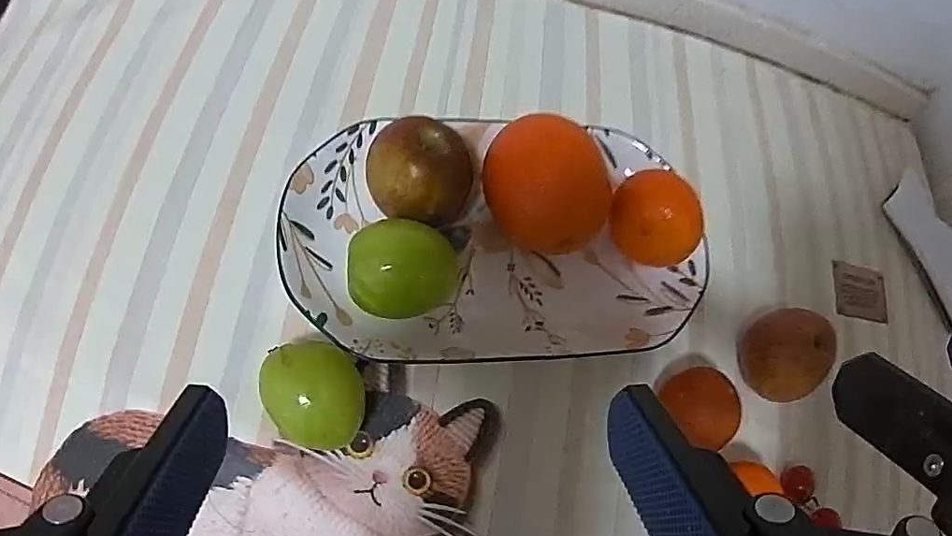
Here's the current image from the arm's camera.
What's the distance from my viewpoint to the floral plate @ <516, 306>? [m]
Somewhere near 0.348 metres.
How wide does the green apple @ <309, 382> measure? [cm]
I'd say 5.5 centimetres.
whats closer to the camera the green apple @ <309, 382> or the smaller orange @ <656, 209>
The green apple is the nearer one.
